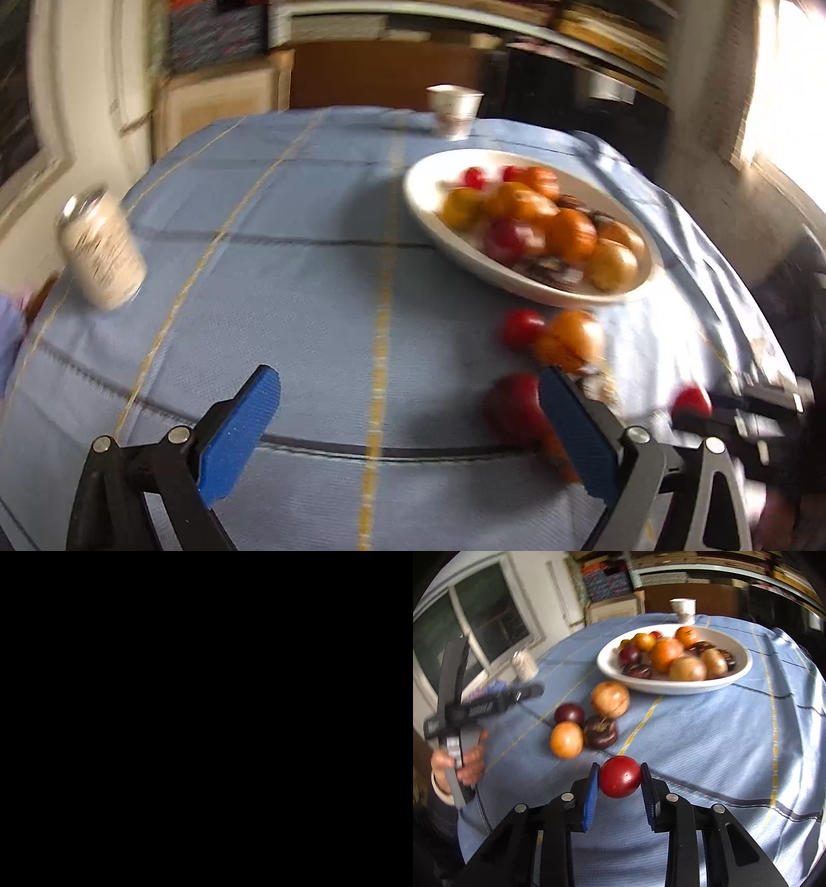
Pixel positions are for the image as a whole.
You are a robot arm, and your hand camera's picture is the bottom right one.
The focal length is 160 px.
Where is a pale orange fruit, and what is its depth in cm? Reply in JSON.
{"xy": [610, 699], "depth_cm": 16.9}
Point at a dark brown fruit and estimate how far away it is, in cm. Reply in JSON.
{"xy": [600, 732], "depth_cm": 16.2}
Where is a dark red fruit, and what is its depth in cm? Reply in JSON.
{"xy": [569, 714], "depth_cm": 18.1}
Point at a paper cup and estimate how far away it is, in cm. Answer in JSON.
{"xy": [682, 610], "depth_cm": 35.2}
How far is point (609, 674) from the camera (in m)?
0.197
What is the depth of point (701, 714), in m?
0.165
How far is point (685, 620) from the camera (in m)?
0.376
